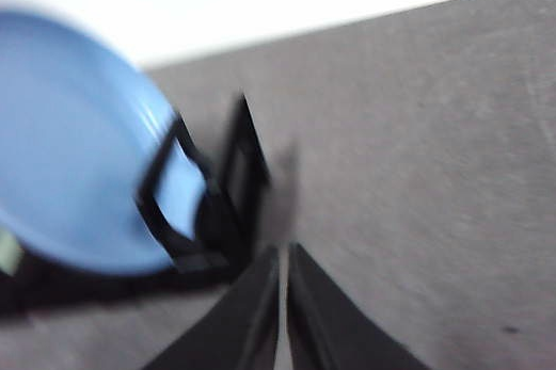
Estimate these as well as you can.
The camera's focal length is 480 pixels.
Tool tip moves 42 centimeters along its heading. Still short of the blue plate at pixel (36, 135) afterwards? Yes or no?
no
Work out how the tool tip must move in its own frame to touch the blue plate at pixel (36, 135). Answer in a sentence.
Move the gripper 15.4 centimeters to the left, 3.3 centimeters down and 18.3 centimeters forward.
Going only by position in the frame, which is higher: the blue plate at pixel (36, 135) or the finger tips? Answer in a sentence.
The blue plate at pixel (36, 135) is higher in the frame.
